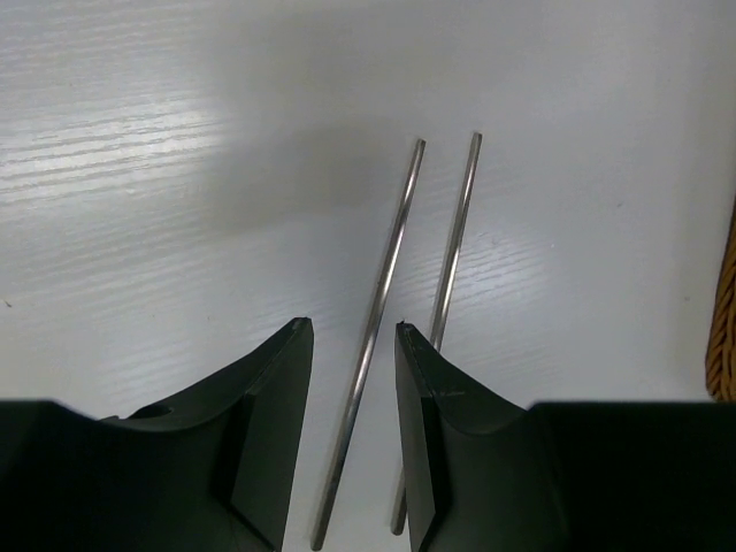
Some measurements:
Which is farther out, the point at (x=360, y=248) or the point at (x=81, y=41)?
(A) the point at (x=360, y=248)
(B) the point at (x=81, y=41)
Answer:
(A) the point at (x=360, y=248)
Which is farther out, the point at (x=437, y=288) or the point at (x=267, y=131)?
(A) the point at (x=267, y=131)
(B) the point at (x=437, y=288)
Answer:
(B) the point at (x=437, y=288)
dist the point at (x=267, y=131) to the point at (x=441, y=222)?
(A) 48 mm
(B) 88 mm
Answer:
(B) 88 mm
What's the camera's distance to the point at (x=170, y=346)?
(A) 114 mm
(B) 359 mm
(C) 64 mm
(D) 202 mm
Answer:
(D) 202 mm
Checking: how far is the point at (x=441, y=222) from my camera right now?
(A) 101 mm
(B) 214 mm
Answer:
(B) 214 mm
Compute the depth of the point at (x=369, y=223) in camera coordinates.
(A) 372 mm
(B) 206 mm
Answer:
(B) 206 mm
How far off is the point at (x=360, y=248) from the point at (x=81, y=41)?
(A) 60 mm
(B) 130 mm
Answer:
(B) 130 mm
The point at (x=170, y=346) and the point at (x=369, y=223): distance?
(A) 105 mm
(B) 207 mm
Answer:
(A) 105 mm
